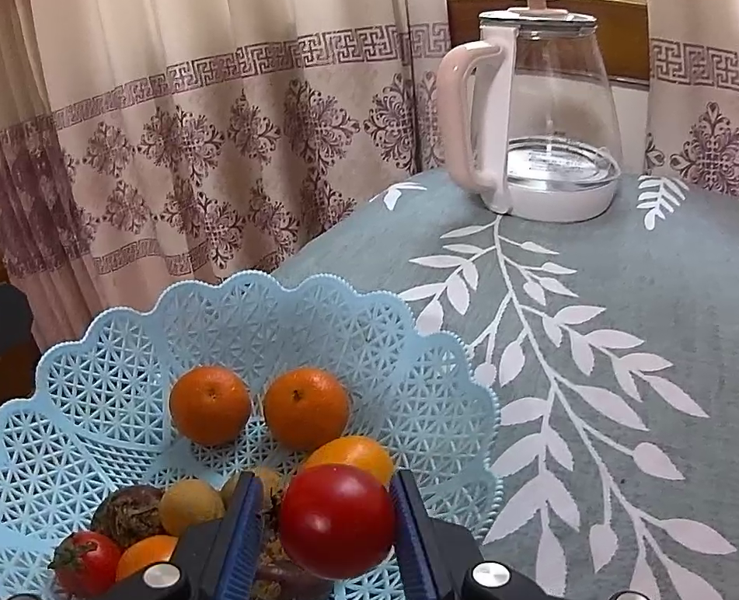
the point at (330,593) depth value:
150 millimetres.
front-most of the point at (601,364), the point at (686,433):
The point at (686,433).
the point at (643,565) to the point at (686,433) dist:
83 millimetres.
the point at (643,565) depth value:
151 millimetres.
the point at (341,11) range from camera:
571 millimetres.
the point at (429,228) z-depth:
403 millimetres.
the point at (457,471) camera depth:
173 millimetres.
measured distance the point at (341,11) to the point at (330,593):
658 millimetres.
